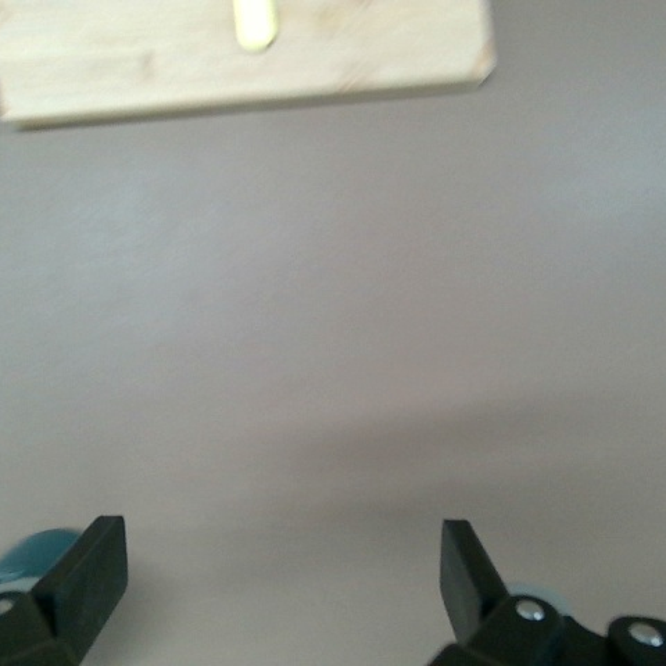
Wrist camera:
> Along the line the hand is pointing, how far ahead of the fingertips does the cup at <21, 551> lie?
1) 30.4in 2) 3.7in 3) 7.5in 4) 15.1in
3
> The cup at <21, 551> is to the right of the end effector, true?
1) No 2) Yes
1
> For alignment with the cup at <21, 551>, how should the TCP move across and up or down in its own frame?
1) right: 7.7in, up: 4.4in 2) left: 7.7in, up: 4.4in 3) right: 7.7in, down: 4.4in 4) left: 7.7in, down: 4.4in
4
